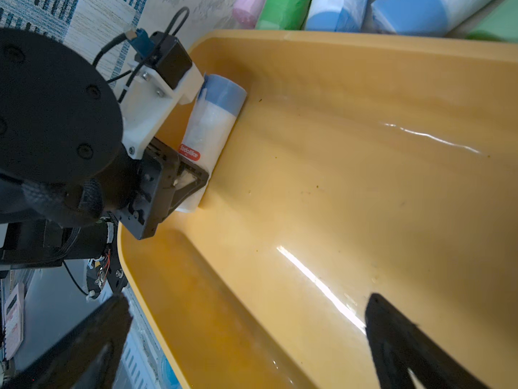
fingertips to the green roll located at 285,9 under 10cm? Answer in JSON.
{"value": false}

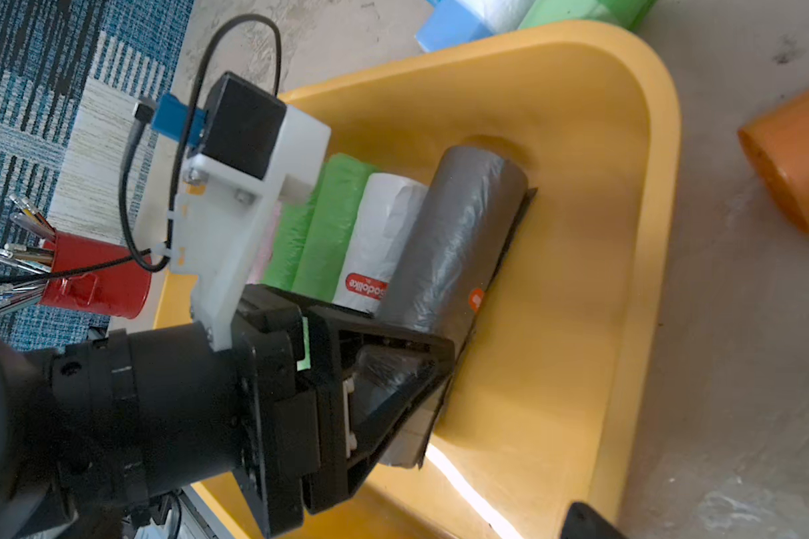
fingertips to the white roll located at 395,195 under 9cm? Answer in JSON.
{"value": false}

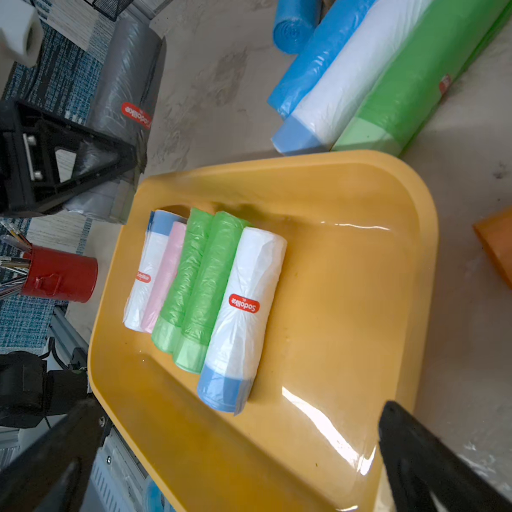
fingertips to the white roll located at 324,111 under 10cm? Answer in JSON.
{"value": false}

